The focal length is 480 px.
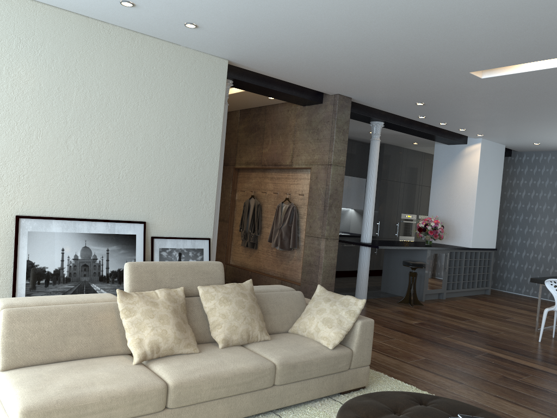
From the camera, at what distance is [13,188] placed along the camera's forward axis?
163 inches

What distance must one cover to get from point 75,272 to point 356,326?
2.58 metres

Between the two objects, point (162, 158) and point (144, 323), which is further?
point (162, 158)

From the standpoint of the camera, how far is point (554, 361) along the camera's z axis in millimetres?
5278

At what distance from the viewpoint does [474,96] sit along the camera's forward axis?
601cm

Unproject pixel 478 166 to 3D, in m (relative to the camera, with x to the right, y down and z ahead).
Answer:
(3.74, -0.80, 9.01)

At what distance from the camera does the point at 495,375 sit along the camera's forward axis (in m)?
4.60

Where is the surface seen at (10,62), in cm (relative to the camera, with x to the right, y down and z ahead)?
(-227, -123, 407)

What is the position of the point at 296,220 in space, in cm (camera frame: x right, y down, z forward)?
(26, 17, 710)

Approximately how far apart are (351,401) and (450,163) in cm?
761

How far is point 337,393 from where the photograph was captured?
147 inches

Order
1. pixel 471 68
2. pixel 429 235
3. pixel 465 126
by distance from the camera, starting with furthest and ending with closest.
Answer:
pixel 429 235 > pixel 465 126 > pixel 471 68

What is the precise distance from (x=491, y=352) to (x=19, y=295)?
4835 mm

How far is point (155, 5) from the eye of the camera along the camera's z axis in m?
4.03

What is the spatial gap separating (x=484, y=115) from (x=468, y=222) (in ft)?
8.86

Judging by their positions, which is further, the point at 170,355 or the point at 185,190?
the point at 185,190

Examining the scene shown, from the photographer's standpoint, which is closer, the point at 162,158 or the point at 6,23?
the point at 6,23

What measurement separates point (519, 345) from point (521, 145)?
16.3ft

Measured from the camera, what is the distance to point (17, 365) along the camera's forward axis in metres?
2.71

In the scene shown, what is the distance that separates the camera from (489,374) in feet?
15.1

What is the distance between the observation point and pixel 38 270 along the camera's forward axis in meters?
4.23

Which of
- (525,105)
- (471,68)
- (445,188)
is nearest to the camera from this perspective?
(471,68)

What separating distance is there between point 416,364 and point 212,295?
7.73 ft
